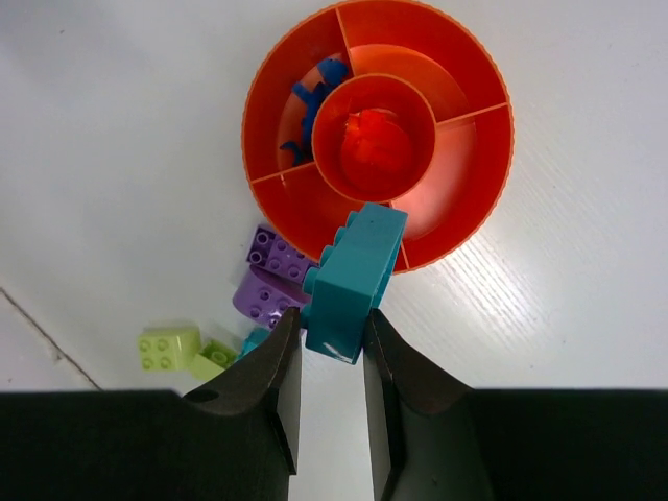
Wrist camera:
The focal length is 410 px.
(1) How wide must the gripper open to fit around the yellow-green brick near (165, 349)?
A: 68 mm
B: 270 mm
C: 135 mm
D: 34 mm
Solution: D
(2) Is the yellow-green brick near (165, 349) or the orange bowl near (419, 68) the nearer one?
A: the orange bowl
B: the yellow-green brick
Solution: A
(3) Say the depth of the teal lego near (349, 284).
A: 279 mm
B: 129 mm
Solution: B
